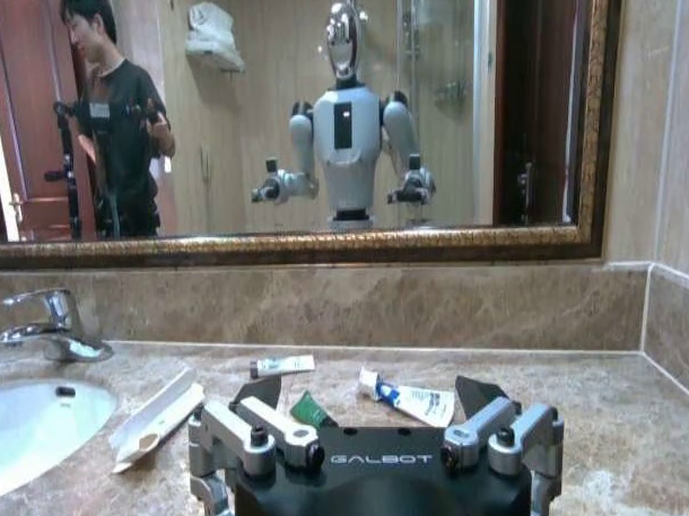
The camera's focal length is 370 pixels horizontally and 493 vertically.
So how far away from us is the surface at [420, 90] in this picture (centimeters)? 228.0 centimeters.
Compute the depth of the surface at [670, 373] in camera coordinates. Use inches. 21.6 inches.
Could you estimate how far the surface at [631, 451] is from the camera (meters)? 0.423 meters.
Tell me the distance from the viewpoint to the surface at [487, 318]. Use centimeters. 63.8 centimeters.
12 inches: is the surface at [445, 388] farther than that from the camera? Yes.
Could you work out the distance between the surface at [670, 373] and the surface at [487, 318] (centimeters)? 26.9 centimeters.
